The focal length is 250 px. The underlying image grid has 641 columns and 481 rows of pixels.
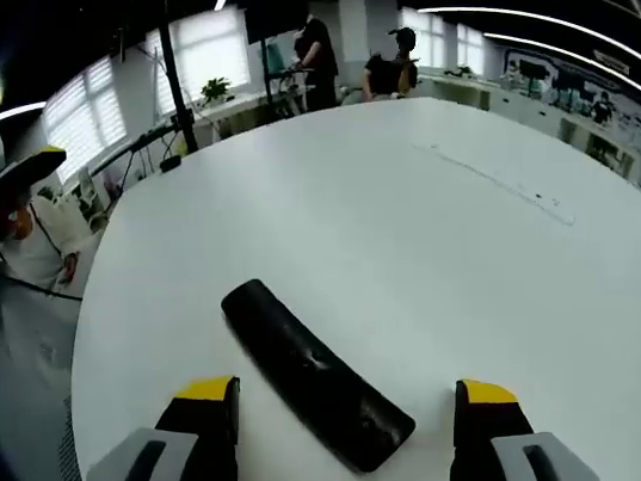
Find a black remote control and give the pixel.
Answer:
(315, 375)

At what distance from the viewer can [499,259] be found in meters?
0.178

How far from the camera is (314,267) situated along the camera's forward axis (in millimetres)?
206

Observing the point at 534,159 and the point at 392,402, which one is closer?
the point at 392,402

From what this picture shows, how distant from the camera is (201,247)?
0.256 meters

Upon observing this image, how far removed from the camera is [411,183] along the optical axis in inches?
11.49

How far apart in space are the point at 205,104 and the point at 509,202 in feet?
9.874

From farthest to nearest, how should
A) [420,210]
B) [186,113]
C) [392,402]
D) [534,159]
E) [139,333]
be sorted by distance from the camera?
[186,113]
[534,159]
[420,210]
[139,333]
[392,402]

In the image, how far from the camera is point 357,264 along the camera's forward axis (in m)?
0.201

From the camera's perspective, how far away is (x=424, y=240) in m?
0.211

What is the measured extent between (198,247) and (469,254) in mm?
271

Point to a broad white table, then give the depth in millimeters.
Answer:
[463, 265], 181 millimeters

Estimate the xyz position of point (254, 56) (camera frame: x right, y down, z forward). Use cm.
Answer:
(-103.2, -271.7, 289.6)

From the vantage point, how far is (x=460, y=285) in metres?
0.167

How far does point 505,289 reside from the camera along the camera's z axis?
0.505 ft

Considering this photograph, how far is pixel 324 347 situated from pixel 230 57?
400.4 centimetres

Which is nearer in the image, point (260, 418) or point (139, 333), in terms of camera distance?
point (260, 418)

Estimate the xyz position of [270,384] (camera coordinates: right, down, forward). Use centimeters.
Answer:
(-3.3, 8.8, 13.5)

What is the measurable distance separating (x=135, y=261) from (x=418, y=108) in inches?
32.18
